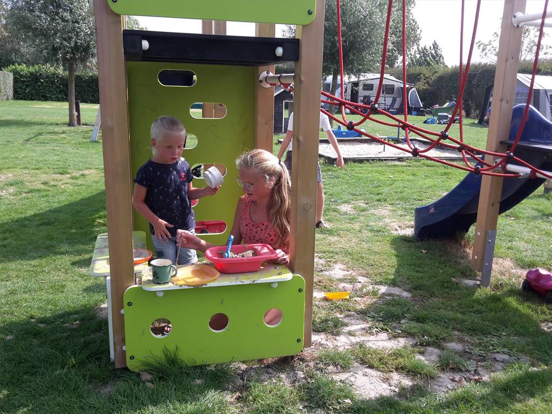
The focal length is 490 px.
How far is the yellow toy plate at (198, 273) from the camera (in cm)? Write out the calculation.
Opposite edges: (172, 282), (219, 272)
Physical span across the view ≈ 25.4 cm
Apparent span = √((219 − 172)² + (282 − 272)²) = 48 px
Distance from the camera = focal length × physical span / apparent span = 490 × 25.4 / 48 = 259.3 cm
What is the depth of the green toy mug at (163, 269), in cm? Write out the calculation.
Opposite edges: (151, 271), (177, 271)
Physical span across the view ≈ 13.0 cm
Apparent span = 177 − 151 = 26 px
Distance from the camera = focal length × physical span / apparent span = 490 × 13.0 / 26 = 245.0 cm
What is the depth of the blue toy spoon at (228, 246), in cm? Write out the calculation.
Opposite edges: (230, 234), (226, 258)
Physical span across the view ≈ 13.0 cm
Apparent span = √((230 − 226)² + (258 − 234)²) = 24 px
Distance from the camera = focal length × physical span / apparent span = 490 × 13.0 / 24 = 265.4 cm
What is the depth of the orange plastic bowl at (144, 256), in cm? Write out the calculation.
Opposite edges: (133, 255), (152, 255)
Physical span across the view ≈ 12.1 cm
Apparent span = 152 − 133 = 19 px
Distance from the camera = focal length × physical span / apparent span = 490 × 12.1 / 19 = 312.1 cm
